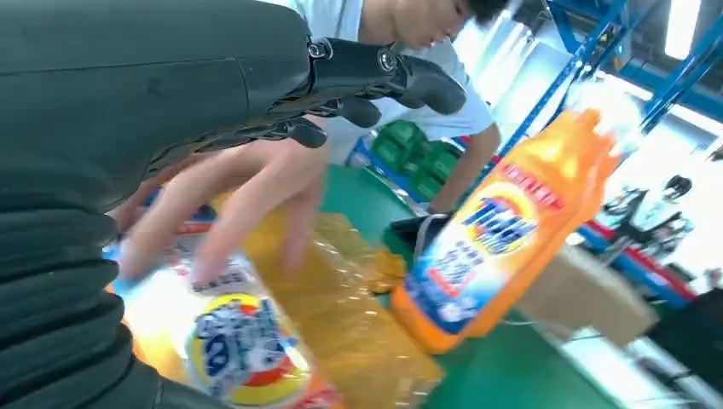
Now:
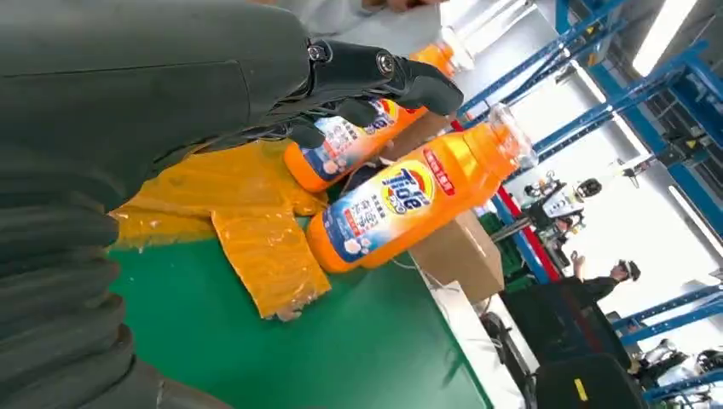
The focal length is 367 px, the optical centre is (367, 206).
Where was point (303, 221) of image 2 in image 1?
[383, 298]
